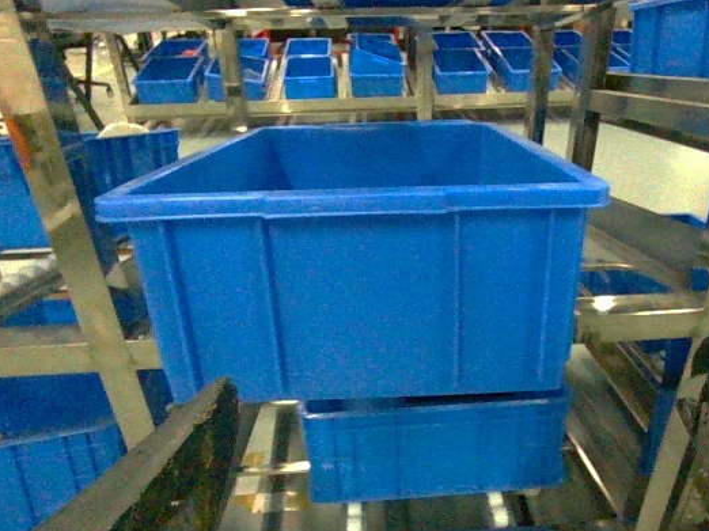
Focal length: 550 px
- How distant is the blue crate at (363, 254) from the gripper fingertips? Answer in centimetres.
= 29.0
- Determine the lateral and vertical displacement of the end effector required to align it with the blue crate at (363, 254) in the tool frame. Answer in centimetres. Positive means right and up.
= (-4.8, -11.4)
